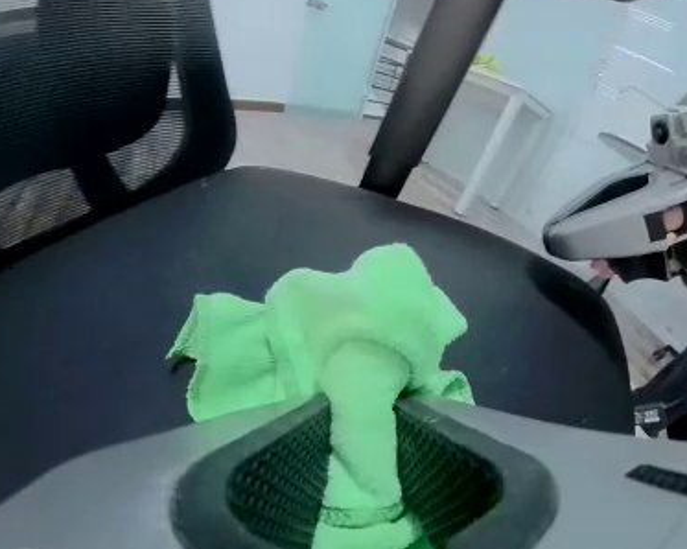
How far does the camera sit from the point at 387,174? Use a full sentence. In camera coordinates, the point at 387,174 has a depth of 27.2 centimetres.
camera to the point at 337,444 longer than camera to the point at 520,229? No
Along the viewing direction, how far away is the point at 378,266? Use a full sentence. The camera is separated from the point at 378,266 by 10.8 centimetres.
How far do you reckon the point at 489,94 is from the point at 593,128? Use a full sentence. A straight line from the point at 489,94 to the point at 593,128 would be 73.0 centimetres long.
